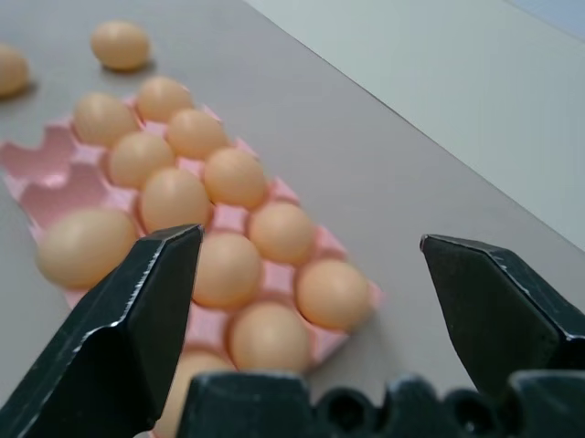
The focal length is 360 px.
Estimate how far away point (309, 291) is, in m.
0.198
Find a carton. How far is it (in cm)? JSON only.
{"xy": [27, 160], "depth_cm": 24.4}
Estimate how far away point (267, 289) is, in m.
0.195
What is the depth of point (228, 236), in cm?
19.6
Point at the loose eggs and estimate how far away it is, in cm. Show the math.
Location: (122, 44)
Opposite edges: (90, 46), (150, 46)
Size in pixels = 150 - 90 = 60 px
True size: about 5.2 cm
Distance from the camera = focal length * true size / size in pixels = 360 * 5.2 / 60 = 31.2 cm
